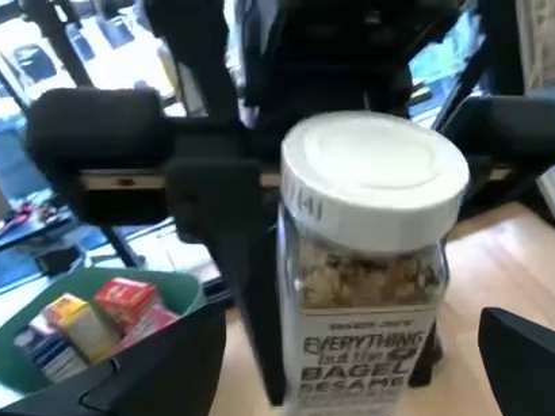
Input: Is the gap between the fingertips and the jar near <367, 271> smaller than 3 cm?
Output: Yes.
